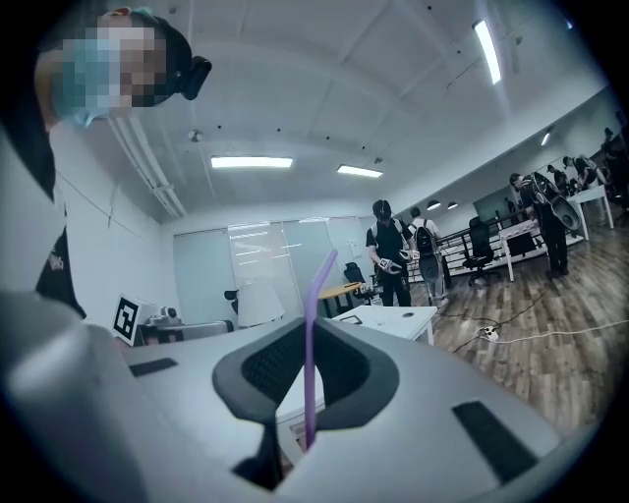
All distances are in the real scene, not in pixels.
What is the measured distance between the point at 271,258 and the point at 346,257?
1.778 meters

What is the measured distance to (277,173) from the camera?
11.003ft

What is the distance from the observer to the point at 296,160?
3.087 m

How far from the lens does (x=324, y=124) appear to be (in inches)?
95.76

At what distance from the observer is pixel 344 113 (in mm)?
2247

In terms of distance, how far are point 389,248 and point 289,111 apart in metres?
2.700

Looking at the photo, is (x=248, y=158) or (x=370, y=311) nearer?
(x=370, y=311)

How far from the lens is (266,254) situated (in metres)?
2.850

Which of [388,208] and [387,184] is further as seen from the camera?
[387,184]

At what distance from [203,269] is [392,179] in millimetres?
5267

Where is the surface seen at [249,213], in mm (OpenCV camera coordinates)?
(-1364, -700, 2902)

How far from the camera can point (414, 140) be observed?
118.88 inches

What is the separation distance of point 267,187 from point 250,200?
0.569 m

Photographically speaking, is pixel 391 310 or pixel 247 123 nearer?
pixel 391 310

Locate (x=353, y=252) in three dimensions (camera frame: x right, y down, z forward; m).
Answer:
(0.992, 0.149, 3.698)

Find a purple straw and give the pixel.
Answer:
(309, 365)

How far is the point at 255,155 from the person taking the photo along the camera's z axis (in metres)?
1.838

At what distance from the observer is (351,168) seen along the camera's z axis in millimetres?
2698
